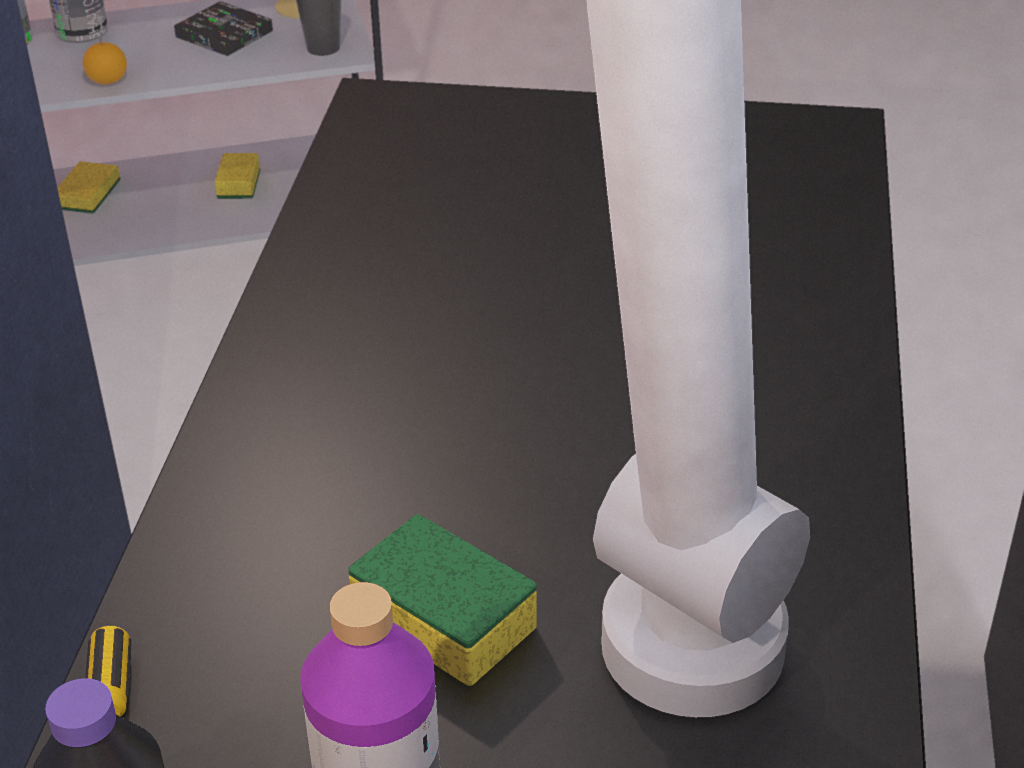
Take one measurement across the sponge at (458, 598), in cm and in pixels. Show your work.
Physical span ~ 10.4 cm
Opposite edges: (391, 533), (511, 648)
Span in the image = sqrt((511 - 391)**2 + (648 - 533)**2) = 166 px
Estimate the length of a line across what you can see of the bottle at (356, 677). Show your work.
Physical span ~ 6.6 cm
Opposite edges: (301, 681), (433, 672)
Span in the image = sqrt((433 - 301)**2 + (681 - 672)**2) = 132 px
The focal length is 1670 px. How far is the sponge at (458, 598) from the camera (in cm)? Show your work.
Distance = focal length * physical span / span in the image = 1670 * 10.4 / 166 = 104.6 cm
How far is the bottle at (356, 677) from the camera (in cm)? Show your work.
Distance = focal length * physical span / span in the image = 1670 * 6.6 / 132 = 83.5 cm
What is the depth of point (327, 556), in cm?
106.9
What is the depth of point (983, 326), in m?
2.44
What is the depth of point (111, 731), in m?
0.78
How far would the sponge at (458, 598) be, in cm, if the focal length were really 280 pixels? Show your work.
Distance = focal length * physical span / span in the image = 280 * 10.4 / 166 = 17.5 cm
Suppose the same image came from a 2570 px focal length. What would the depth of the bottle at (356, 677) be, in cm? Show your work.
Distance = focal length * physical span / span in the image = 2570 * 6.6 / 132 = 128.5 cm
